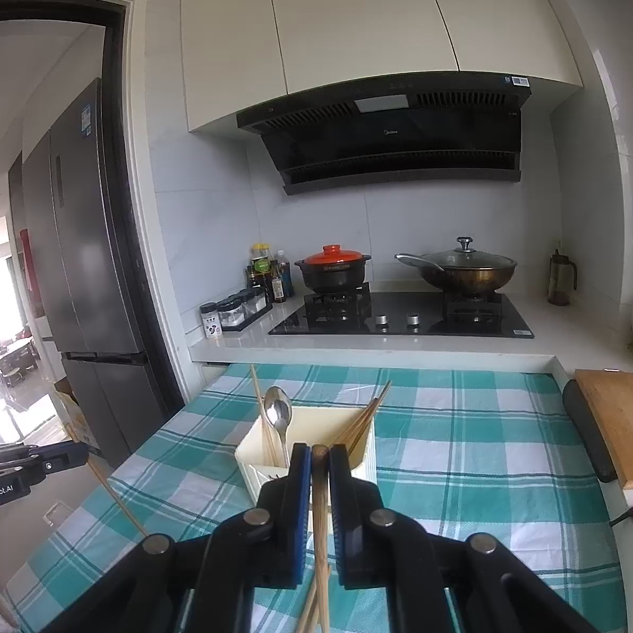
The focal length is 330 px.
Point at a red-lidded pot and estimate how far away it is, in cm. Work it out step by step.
Position in the image: (336, 270)
Edge pixels: (302, 273), (365, 263)
Apparent span = √((365 - 302)² + (273 - 263)²) = 64 px
Actual span ≈ 20.5 cm
Depth = focal length · actual span / apparent span = 330 · 20.5 / 64 = 105.7 cm
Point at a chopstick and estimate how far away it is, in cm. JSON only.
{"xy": [271, 452], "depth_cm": 45.1}
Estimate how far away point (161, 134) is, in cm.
74.2
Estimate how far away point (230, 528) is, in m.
0.073
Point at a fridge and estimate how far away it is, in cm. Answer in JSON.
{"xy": [82, 258], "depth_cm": 93.5}
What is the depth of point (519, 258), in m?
1.023
